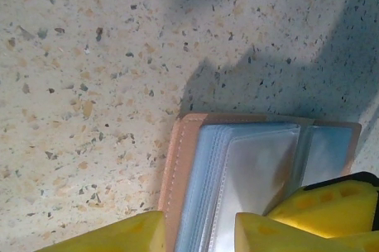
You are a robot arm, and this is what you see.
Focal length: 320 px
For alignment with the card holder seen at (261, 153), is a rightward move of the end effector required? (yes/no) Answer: yes
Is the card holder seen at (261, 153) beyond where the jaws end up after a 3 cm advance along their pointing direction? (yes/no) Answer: yes
